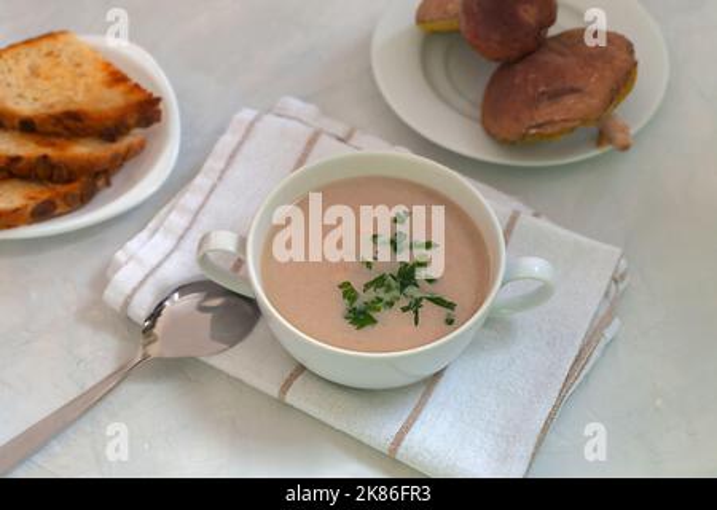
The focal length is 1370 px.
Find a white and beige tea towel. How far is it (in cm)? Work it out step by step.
Pixel: (419, 413)
Edges: (166, 207), (568, 394)
Span in pixels = √((568 - 166)² + (394 - 207)²) = 443 px
Real span ≈ 21.3 cm
Distance = focal length × real span / span in pixels = 1370 × 21.3 / 443 = 65.9 cm
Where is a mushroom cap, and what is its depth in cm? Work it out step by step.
Pixel: (558, 88)
Edges: (483, 120), (634, 56)
Span in pixels = √((634 - 483)² + (120 - 56)²) = 164 px
Real span ≈ 8.5 cm
Distance = focal length × real span / span in pixels = 1370 × 8.5 / 164 = 71.0 cm
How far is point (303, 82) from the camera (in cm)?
79.0
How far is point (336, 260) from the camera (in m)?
0.632
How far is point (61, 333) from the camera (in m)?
0.681
